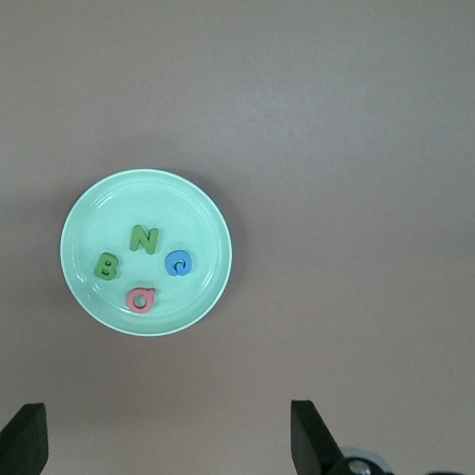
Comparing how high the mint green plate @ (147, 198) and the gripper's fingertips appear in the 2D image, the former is higher.
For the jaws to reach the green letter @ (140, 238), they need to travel 5.1 cm to the left, 4.6 cm up and 33.4 cm forward.
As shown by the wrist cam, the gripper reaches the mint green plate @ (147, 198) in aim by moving up.
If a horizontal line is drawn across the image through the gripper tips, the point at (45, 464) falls below it.
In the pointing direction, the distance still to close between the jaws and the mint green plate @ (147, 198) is 33.3 cm.
